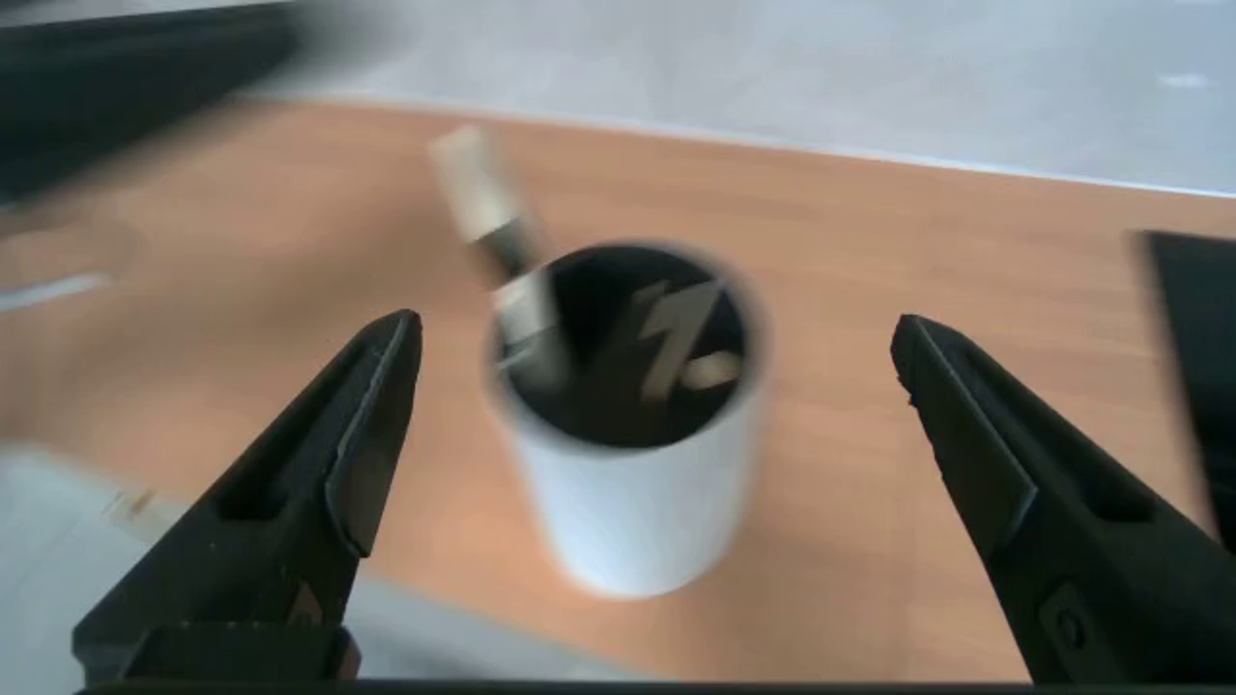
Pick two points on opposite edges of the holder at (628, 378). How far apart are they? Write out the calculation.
Actual size: about 23.8 cm
Opposite edges: (628, 246), (628, 597)
Size in pixels = 597 - 246 = 351 px
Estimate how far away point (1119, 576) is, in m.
0.068
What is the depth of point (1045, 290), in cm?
59.2
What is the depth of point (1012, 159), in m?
0.689
